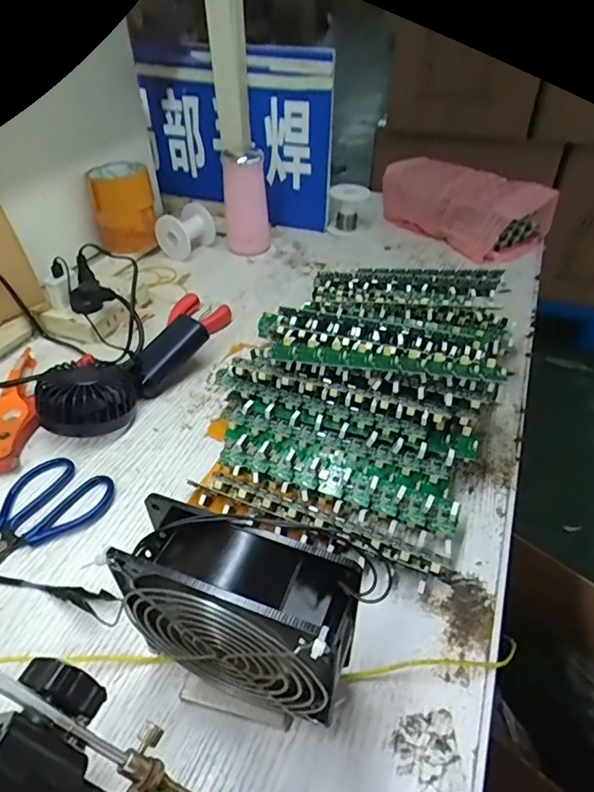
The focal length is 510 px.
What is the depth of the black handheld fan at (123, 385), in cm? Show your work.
Opposite edges: (35, 406), (209, 336)
True span ≈ 18.9 cm
Apparent span = sqrt((209 - 35)^2 + (406 - 336)^2) = 188 px
Depth = focal length * true span / apparent span = 510 * 18.9 / 188 = 51.3 cm
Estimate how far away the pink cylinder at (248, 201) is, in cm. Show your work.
Opposite edges: (242, 151), (250, 256)
True span ≈ 15.6 cm
Apparent span = sqrt((250 - 242)^2 + (256 - 151)^2) = 105 px
Depth = focal length * true span / apparent span = 510 * 15.6 / 105 = 75.8 cm
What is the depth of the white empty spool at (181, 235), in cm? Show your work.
Opposite edges: (159, 246), (211, 215)
True span ≈ 9.2 cm
Apparent span = sqrt((211 - 159)^2 + (246 - 215)^2) = 61 px
Depth = focal length * true span / apparent span = 510 * 9.2 / 61 = 76.9 cm
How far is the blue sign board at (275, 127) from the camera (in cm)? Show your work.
Opposite edges: (145, 115), (333, 115)
True span ≈ 29.7 cm
Apparent span = 333 - 145 = 188 px
Depth = focal length * true span / apparent span = 510 * 29.7 / 188 = 80.6 cm
